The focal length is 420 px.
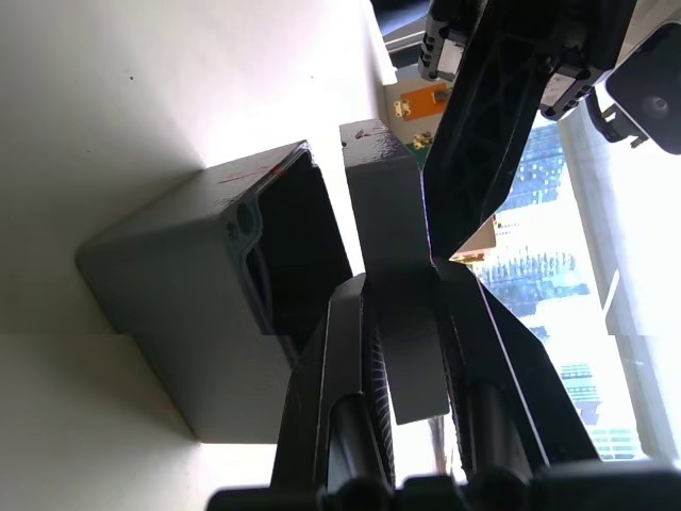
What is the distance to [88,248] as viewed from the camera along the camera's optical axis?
0.303 feet

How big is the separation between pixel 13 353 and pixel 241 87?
13.5cm

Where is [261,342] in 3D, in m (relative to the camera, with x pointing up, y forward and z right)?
(-0.020, 0.096, -0.019)

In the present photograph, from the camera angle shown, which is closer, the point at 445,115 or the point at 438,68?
the point at 445,115

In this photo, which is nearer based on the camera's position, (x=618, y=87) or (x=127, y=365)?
(x=127, y=365)

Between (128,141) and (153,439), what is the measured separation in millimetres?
78

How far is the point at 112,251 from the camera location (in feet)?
0.299

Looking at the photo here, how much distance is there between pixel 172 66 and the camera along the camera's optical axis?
130 millimetres

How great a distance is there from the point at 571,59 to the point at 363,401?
0.123 meters

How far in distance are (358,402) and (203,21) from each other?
15.0 cm

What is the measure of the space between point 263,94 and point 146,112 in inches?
3.57

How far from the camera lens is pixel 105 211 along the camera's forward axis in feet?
0.331

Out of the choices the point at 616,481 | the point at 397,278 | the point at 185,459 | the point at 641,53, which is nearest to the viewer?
the point at 616,481

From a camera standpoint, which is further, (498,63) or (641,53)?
(641,53)

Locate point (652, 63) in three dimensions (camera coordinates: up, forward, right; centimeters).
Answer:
(6.5, 13.9, 10.6)

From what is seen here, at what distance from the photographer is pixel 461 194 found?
12.0 cm

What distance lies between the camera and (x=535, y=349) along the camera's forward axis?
0.064 metres

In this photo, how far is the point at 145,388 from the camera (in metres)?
0.104

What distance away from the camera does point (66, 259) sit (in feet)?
0.296

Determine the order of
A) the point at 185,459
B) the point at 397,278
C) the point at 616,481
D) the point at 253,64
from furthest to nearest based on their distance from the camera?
the point at 253,64
the point at 185,459
the point at 397,278
the point at 616,481

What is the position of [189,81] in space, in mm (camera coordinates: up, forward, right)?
(58, 139, -51)

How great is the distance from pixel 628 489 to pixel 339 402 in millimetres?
36

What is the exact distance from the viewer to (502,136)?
0.117m
